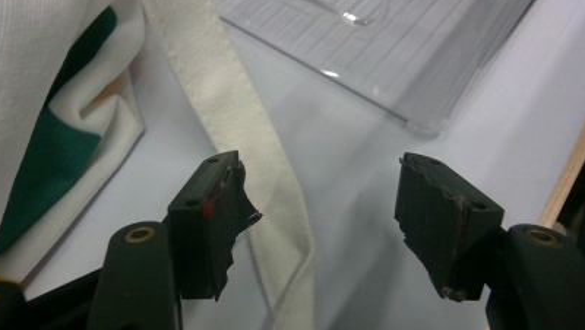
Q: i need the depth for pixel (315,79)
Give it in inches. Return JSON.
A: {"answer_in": 5.8}
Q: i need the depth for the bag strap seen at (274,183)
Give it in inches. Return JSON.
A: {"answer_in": 4.7}
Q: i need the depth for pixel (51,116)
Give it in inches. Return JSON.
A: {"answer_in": 3.9}
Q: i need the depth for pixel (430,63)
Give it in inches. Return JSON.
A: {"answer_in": 5.8}
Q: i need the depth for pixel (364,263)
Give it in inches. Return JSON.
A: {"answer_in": 4.3}
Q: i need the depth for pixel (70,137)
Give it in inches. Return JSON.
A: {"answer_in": 4.2}
